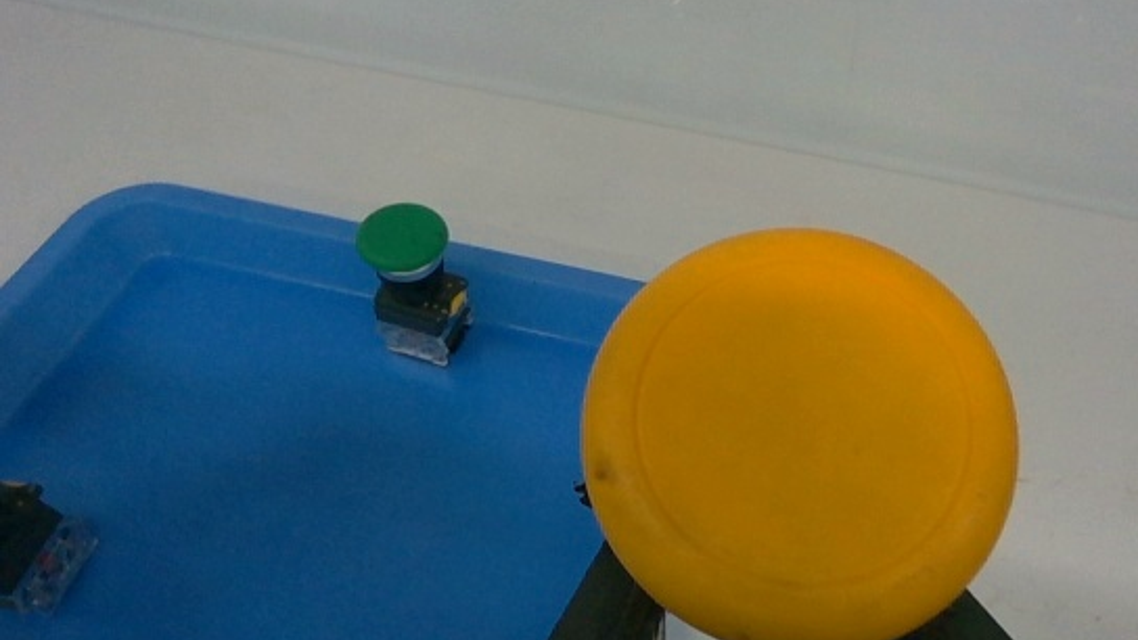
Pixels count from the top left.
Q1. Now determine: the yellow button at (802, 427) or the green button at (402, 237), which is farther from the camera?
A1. That's the green button.

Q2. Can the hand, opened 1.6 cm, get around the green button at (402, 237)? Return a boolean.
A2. False

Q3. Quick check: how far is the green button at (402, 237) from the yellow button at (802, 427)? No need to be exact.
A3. Somewhere around 0.31 m.

